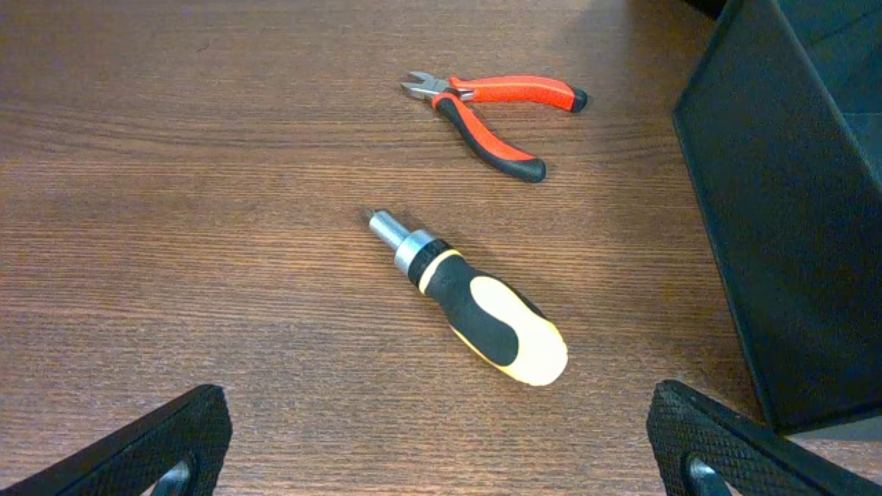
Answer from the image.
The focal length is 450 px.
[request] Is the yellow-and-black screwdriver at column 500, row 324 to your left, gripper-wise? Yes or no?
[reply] No.
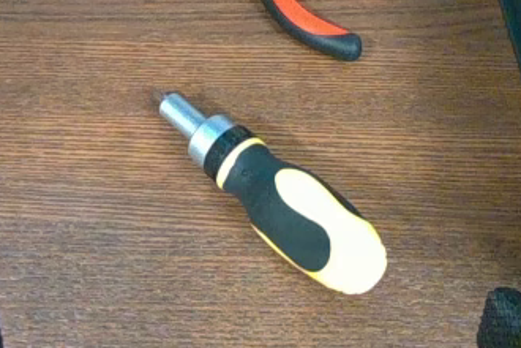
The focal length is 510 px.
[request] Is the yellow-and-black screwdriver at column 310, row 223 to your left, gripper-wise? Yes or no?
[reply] No.
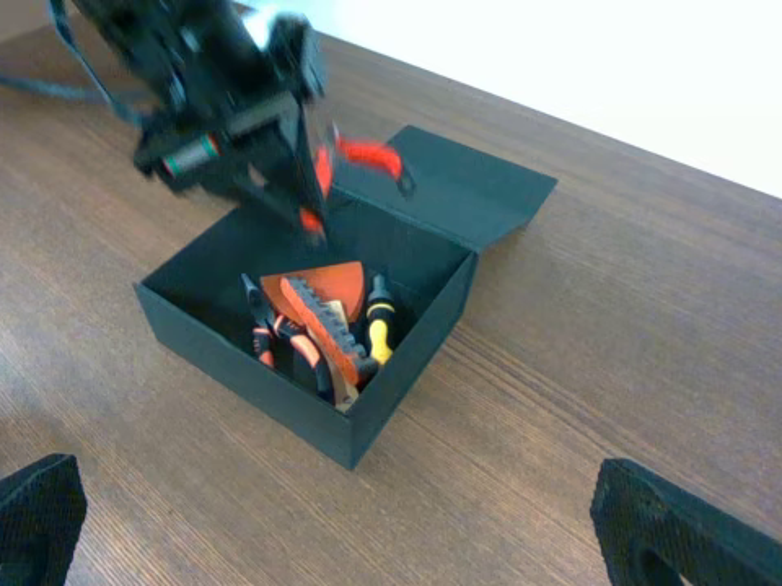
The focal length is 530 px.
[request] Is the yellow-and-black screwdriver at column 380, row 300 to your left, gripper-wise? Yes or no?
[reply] No.
